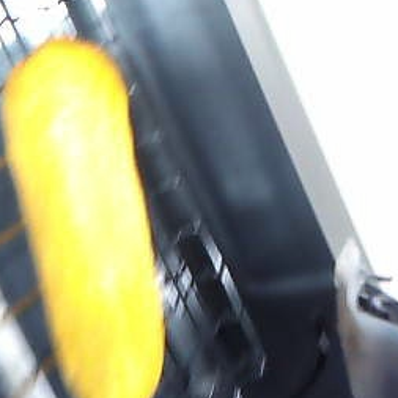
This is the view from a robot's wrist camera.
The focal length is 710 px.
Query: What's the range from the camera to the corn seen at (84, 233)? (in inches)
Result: 9.2 in.
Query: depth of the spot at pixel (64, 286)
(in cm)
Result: 24.1 cm.
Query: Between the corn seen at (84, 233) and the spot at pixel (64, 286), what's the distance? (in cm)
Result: 2.1 cm.
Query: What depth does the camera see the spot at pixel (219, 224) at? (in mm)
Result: 424 mm.
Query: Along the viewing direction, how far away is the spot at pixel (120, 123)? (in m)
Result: 0.243 m.
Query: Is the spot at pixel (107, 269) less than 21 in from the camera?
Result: Yes.
